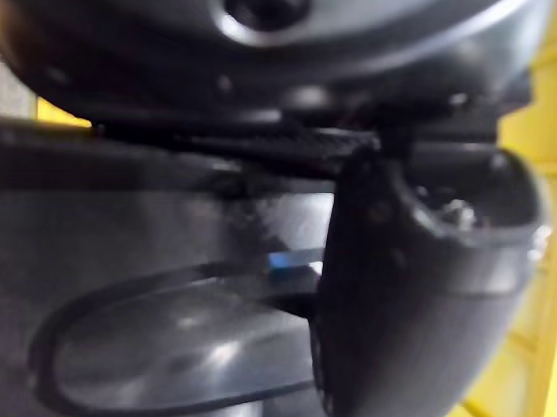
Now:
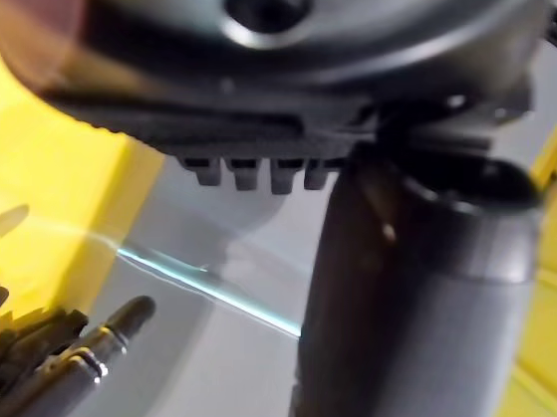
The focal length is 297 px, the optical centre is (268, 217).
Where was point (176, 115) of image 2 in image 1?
on the gripper
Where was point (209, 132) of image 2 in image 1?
on the gripper
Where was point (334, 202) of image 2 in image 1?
on the gripper
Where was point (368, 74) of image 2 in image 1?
on the gripper
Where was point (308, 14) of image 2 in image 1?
on the gripper
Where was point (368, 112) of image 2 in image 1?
on the gripper
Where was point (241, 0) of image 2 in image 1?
on the gripper
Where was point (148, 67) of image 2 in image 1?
on the gripper
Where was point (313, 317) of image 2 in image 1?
on the gripper
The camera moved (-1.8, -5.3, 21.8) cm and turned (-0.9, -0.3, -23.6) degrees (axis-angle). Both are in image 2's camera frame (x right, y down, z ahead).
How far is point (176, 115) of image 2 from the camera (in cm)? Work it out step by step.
Same point in image 1: it moves with the camera, so can't triangulate
Depth by eye ~ 5.2 cm
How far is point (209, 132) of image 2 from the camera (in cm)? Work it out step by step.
Same point in image 1: it moves with the camera, so can't triangulate
Depth by eye ~ 6.0 cm
